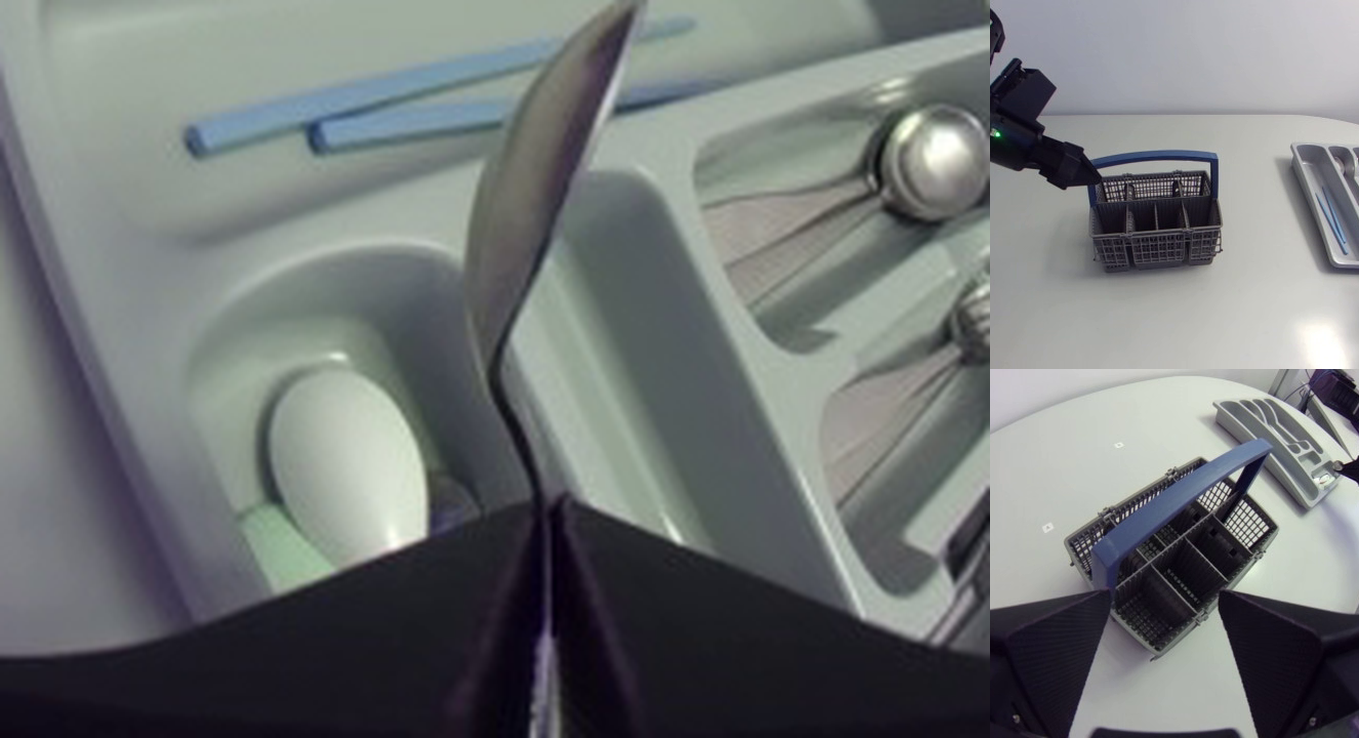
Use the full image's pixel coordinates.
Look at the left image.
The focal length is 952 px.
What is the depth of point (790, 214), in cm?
29.4
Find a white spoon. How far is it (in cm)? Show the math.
Position in the image: (341, 457)
Opposite edges: (273, 486), (415, 439)
Size in the image = sqrt((415 - 273)^2 + (486 - 439)^2) = 150 px
Real size: about 2.9 cm
Depth = focal length * real size / size in the image = 952 * 2.9 / 150 = 18.4 cm
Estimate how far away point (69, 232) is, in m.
0.137
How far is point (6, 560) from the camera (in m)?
0.140
